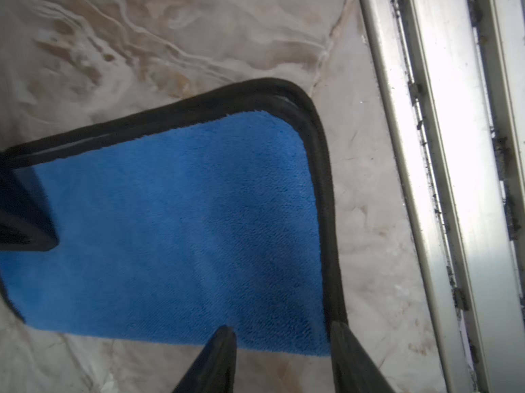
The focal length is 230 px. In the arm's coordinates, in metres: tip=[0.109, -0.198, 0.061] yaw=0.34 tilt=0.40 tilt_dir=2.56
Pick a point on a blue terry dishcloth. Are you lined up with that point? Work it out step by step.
Blue terry dishcloth: at (184, 212)
Going straight down, the gripper lands at: (303, 280)
Error right in the image ≈ -0.077 m
Error up in the image ≈ 0.037 m
Image right, in the arm's axes = (cos(yaw), sin(yaw)) = (cos(0.34), sin(0.34)) = (0.943, 0.333)
Image up, in the arm's axes = (-sin(yaw), cos(yaw)) = (-0.333, 0.943)
Move = error right × image right + error up × image up = -0.077 × (0.943, 0.333) + 0.037 × (-0.333, 0.943) = (-0.085, 0.009) m
Goal = tip + move = (0.109, -0.198) + (-0.085, 0.009) = (0.024, -0.189) m
Length of the move = √((-0.085)² + 0.009²) = 0.085 m
Lined up (within 0.02 m)? 0.085 ≥ 0.02, so no
